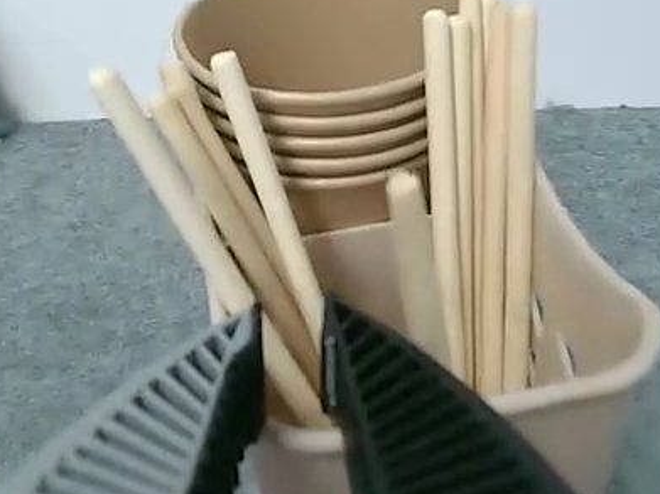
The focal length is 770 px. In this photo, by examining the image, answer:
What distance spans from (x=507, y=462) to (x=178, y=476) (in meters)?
0.038

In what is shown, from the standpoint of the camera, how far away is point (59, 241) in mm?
389

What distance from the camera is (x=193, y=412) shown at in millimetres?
103

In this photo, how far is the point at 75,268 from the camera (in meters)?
0.376

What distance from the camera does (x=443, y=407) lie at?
10.4 cm

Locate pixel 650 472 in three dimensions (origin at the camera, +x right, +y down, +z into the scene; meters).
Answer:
(0.111, 0.078, 0.275)

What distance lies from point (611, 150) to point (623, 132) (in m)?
0.021

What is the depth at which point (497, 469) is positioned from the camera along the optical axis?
92mm

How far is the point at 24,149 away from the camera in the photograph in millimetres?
439

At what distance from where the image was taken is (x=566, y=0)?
46.1 centimetres

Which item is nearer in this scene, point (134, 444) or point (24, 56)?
point (134, 444)

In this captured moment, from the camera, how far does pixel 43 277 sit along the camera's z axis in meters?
0.371

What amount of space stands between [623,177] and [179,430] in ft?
1.168

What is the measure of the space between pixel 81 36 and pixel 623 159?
1.100 ft

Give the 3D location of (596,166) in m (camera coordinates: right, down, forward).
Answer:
(0.143, -0.044, 0.411)

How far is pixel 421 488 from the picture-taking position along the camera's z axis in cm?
8.9

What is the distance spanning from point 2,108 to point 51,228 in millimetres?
157

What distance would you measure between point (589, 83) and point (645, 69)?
0.034m

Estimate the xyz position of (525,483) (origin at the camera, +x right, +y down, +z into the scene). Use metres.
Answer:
(0.022, 0.027, 0.090)
